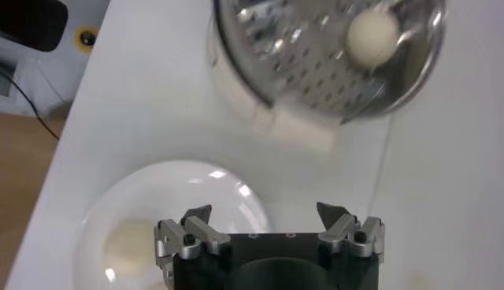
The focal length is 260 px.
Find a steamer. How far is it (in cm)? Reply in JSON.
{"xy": [316, 54], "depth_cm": 36.0}
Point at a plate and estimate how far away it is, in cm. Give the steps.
Location: (169, 209)
Edge pixels: (78, 273), (237, 180)
Apparent span = √((237 - 78)² + (273 - 180)²) = 184 px
Physical span ≈ 27.8 cm
Distance = focal length · physical span / apparent span = 260 · 27.8 / 184 = 39.3 cm
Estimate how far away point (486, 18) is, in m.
0.546
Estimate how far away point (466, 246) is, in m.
0.541
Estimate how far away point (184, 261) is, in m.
0.142
